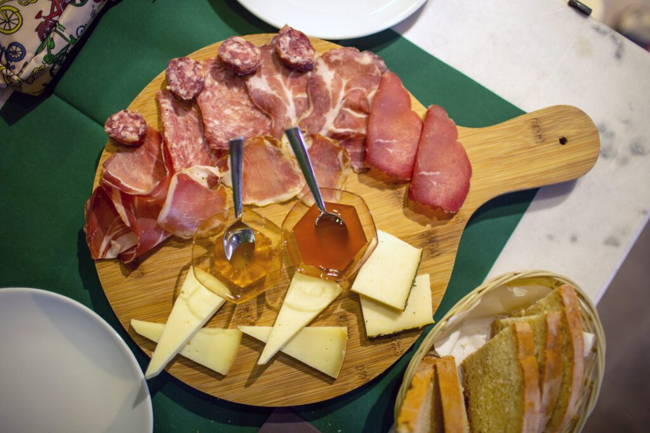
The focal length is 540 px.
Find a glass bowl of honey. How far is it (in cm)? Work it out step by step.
Location: (329, 240)
Edges: (286, 248), (374, 223)
Size in the image = sqrt((374 - 286)^2 + (248 - 223)^2) = 91 px
Actual size ≈ 7.4 cm
Depth = focal length * actual size / size in the image = 540 * 7.4 / 91 = 43.9 cm
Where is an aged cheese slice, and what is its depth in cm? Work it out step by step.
Location: (200, 345)
Edges: (131, 325), (236, 354)
Size in the image = sqrt((236 - 131)^2 + (354 - 325)^2) = 109 px
Actual size ≈ 8.9 cm
Depth = focal length * actual size / size in the image = 540 * 8.9 / 109 = 44.1 cm
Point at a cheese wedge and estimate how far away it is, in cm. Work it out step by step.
Location: (183, 322)
Edges: (150, 378), (204, 287)
Size in the image = sqrt((204 - 150)^2 + (378 - 287)^2) = 106 px
Actual size ≈ 8.5 cm
Depth = focal length * actual size / size in the image = 540 * 8.5 / 106 = 43.3 cm
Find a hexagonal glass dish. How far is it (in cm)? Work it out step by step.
Location: (223, 269)
Edges: (192, 257), (281, 258)
Size in the image = sqrt((281 - 192)^2 + (258 - 257)^2) = 89 px
Actual size ≈ 7.3 cm
Depth = focal length * actual size / size in the image = 540 * 7.3 / 89 = 44.3 cm
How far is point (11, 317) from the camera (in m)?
0.441
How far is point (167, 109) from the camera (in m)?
0.459
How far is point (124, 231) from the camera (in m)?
0.450
